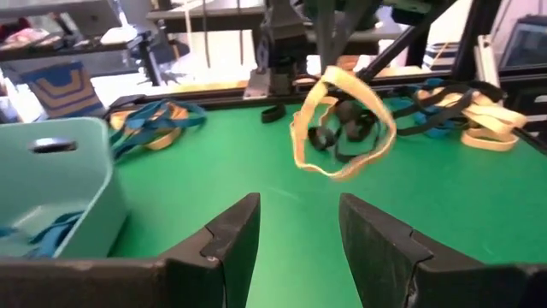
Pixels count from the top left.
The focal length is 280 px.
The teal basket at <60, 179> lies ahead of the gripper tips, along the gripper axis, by 21.7 cm.
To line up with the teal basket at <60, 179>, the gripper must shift left.
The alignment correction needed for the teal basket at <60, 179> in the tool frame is 28.2 cm to the left and 8.9 cm down.
